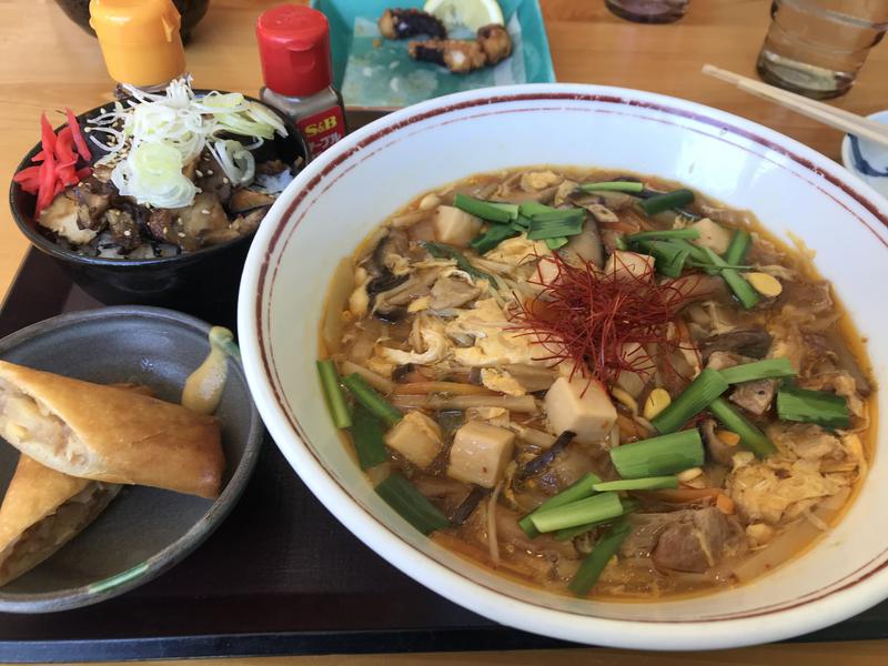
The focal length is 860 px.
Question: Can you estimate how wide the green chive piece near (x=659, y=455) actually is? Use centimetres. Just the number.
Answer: 1.2

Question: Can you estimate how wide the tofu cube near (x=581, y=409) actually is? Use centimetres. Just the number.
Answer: 1.9

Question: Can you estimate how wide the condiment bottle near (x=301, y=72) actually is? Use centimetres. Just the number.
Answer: 3.1

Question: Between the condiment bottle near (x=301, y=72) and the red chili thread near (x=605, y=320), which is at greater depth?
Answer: condiment bottle

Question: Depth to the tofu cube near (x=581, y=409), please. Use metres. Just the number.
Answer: 0.259

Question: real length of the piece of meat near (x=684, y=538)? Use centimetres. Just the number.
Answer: 3.4

